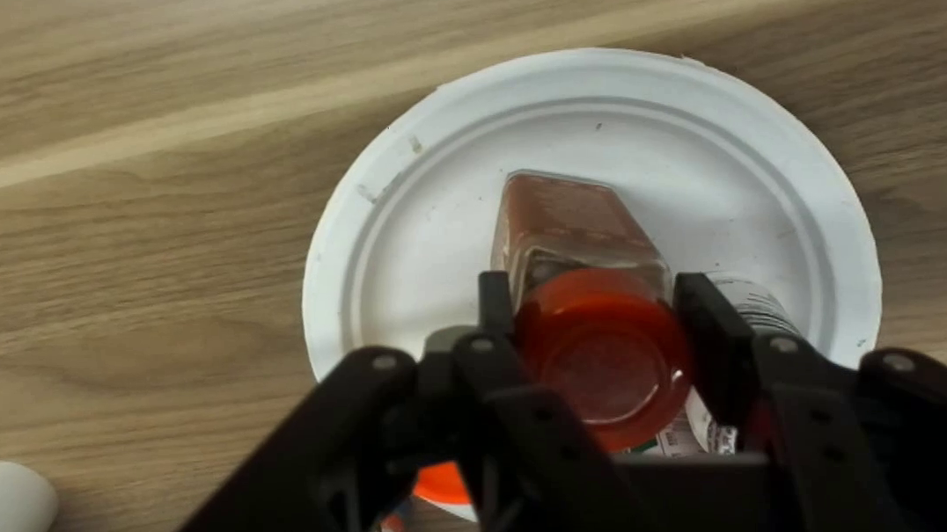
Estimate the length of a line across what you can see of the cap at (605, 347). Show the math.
Real size ≈ 4.4 cm
Edges: (547, 281), (671, 420)
Size in pixels = √((671 − 547)² + (420 − 281)²) = 186 px
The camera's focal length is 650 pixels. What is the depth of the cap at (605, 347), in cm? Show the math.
Depth = focal length × real size ÷ size in pixels = 650 × 4.4 ÷ 186 = 15.4 cm
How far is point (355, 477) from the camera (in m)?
0.099
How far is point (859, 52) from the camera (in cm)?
22.1
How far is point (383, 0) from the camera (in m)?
0.224
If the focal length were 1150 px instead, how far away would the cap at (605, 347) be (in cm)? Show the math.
Depth = focal length × real size ÷ size in pixels = 1150 × 4.4 ÷ 186 = 27.2 cm
